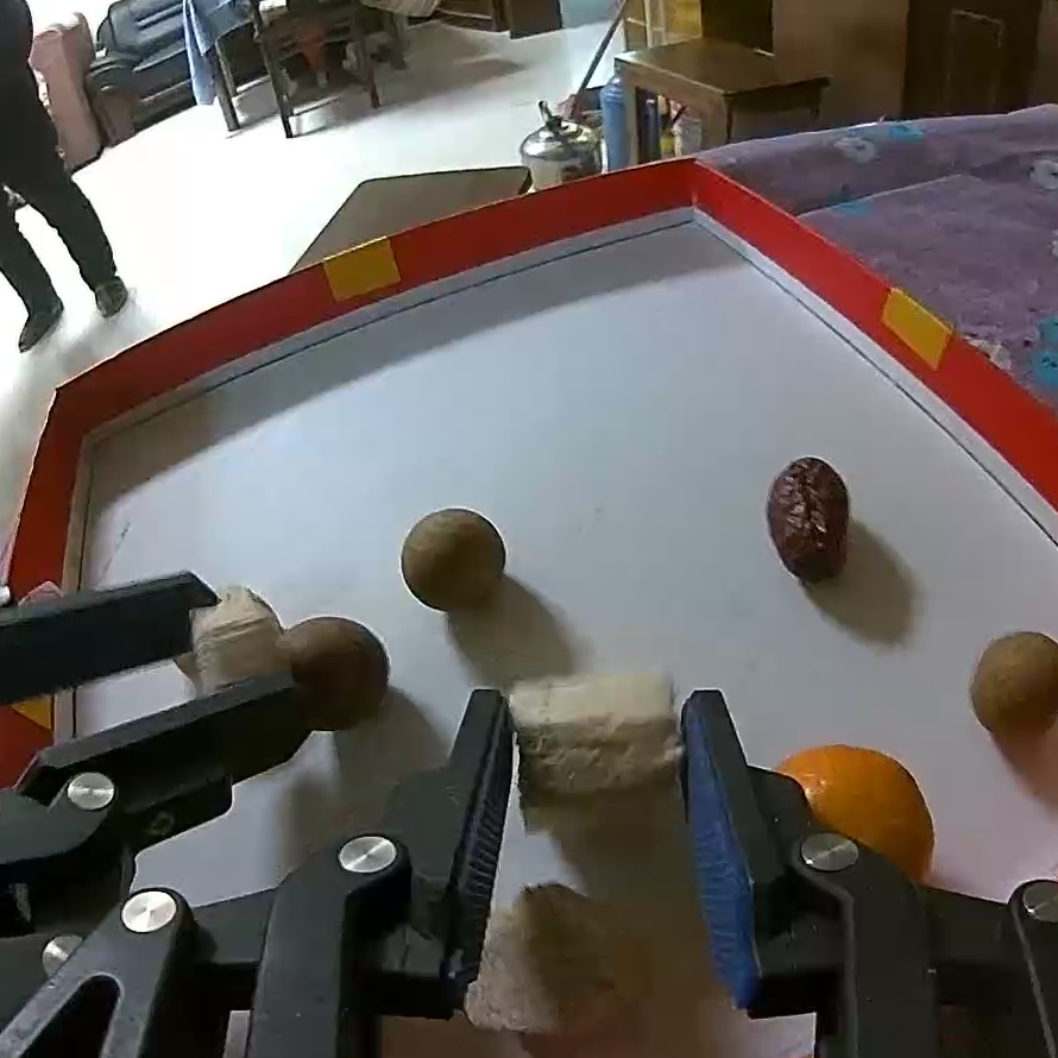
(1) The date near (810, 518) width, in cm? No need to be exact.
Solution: 2
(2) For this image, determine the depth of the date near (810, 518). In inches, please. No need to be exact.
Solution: 6
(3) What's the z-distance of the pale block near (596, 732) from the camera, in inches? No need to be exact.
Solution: 4
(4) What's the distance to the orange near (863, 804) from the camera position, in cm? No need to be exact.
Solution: 10
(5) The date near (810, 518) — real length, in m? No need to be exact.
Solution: 0.03
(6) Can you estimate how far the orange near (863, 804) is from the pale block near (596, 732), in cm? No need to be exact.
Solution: 4
